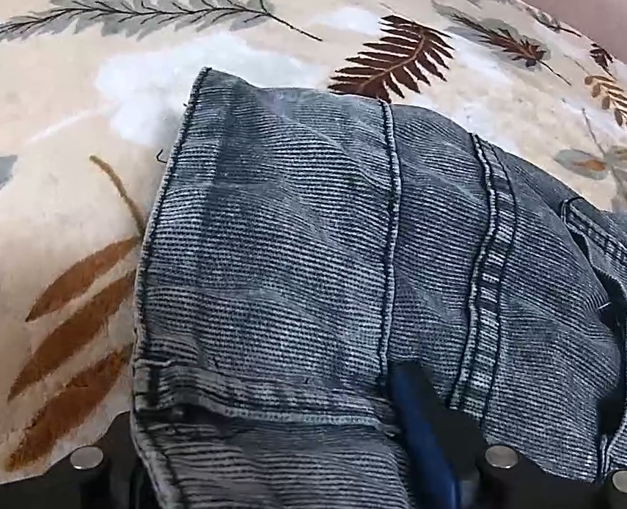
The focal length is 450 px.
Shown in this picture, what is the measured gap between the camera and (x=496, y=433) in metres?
0.106

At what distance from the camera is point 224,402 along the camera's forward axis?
3.56 inches

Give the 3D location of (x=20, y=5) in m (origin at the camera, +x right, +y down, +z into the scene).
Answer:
(-0.186, -0.162, 0.211)

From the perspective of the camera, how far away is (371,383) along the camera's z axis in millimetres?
106

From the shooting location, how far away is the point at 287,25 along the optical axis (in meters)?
0.262

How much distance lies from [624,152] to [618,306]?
0.914 ft

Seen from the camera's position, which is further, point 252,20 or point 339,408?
point 252,20

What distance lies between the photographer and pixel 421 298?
0.118 m

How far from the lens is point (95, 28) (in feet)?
0.689

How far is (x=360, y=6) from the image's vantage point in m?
0.316

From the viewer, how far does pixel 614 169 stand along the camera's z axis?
30.1 cm

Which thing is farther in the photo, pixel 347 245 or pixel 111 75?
pixel 111 75

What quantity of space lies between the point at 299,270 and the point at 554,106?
0.324 m

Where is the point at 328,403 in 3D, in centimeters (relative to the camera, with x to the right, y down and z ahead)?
(0.4, 3.4, 9.8)

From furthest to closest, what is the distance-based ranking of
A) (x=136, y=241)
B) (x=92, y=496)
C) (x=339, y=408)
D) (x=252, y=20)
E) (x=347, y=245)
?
1. (x=252, y=20)
2. (x=136, y=241)
3. (x=347, y=245)
4. (x=339, y=408)
5. (x=92, y=496)

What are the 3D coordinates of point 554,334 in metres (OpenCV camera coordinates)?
(0.075, 0.024, 0.123)

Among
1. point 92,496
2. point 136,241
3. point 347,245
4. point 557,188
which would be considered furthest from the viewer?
point 557,188

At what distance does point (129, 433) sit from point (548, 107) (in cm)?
36.8

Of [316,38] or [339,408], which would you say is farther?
[316,38]

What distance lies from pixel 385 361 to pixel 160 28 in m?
0.220

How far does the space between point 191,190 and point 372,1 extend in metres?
0.305

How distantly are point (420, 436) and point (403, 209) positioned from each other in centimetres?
6.6

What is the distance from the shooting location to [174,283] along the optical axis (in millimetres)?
102
